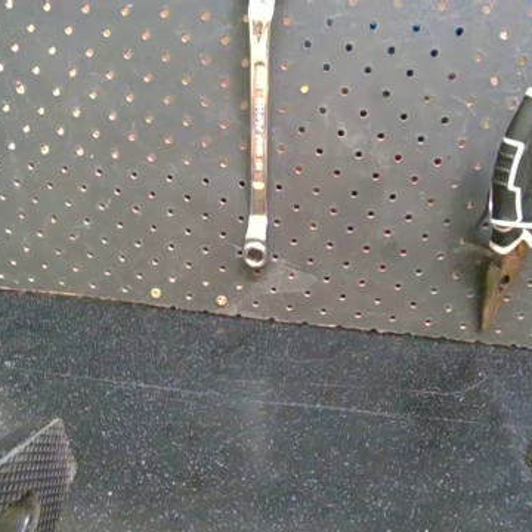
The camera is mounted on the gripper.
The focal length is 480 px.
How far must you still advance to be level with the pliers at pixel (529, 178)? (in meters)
About 0.231 m.
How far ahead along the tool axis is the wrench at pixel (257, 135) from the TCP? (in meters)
That'd be 0.246 m.
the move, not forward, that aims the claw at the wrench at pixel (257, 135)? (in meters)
0.037 m to the left and 0.011 m up in the end effector's frame.
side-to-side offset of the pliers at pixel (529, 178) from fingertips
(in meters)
Looks like 0.136 m to the right.
